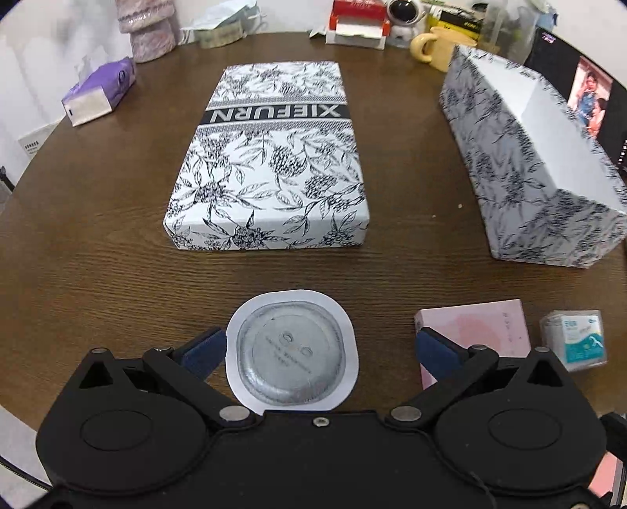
In terms of distance from the camera, by what margin does point (x=365, y=65) exceed point (x=225, y=178)?

19.4 cm

In terms of distance from the camera, by what margin does point (x=85, y=160) exceed point (x=100, y=286)?

8.5 cm

how far is it point (x=105, y=82) to point (x=225, y=178)

36.3 cm

Work out how far point (x=536, y=342) is from the camera's viewpoint.

19.8 cm

Which one is farther, camera-wise: point (x=105, y=82) or point (x=267, y=141)?

point (x=105, y=82)

